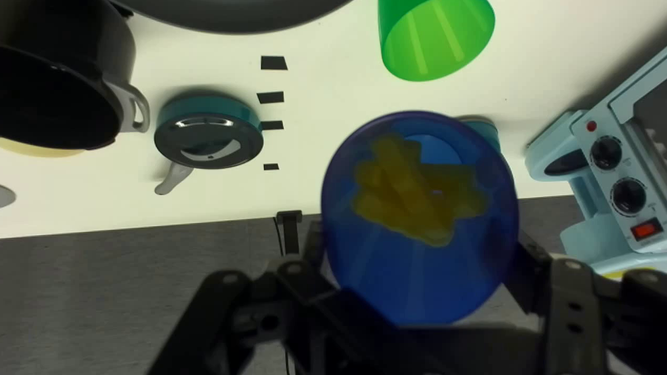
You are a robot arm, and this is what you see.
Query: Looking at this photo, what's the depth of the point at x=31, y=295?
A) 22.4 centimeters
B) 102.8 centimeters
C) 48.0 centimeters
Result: B
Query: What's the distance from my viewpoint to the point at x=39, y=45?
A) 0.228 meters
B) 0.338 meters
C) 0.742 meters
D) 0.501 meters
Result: A
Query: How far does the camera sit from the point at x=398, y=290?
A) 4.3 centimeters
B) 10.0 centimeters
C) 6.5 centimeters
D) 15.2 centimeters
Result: D
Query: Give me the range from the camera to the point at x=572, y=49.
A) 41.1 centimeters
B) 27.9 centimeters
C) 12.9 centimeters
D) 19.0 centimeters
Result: A
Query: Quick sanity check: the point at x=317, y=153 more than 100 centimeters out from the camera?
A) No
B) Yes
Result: A
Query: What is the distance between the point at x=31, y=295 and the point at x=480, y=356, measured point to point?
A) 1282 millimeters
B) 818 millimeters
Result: A
